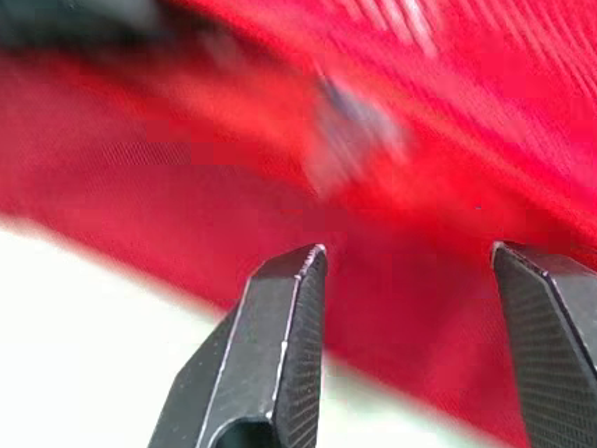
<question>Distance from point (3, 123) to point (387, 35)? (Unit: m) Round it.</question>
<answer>0.08m</answer>
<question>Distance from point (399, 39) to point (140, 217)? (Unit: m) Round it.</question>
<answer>0.07m</answer>
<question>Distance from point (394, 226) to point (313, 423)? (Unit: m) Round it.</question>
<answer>0.05m</answer>
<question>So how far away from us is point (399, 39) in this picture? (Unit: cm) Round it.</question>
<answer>10cm</answer>
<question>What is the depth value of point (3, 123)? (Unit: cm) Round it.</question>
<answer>12cm</answer>
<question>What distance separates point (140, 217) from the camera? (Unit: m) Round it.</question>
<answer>0.12m</answer>
